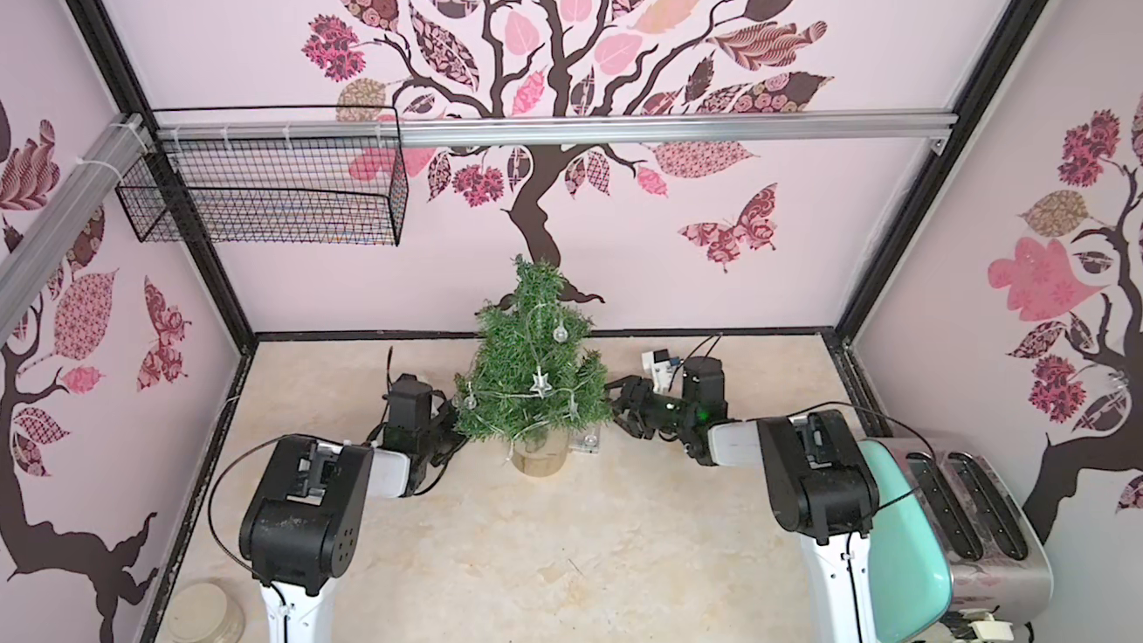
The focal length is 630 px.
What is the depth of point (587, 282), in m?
1.219
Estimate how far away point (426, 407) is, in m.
0.886
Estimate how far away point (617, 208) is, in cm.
109.3
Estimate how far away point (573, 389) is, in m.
0.836
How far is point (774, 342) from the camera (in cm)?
123.0
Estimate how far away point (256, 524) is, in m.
0.576
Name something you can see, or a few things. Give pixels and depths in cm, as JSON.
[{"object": "black wire basket", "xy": [305, 190], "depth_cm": 81.7}, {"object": "clear battery box", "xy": [588, 447], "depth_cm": 105.9}]
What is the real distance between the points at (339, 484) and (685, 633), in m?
0.546
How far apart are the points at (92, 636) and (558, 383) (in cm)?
70.6
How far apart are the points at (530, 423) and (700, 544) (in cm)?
33.1
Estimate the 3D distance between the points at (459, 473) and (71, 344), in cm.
56.2
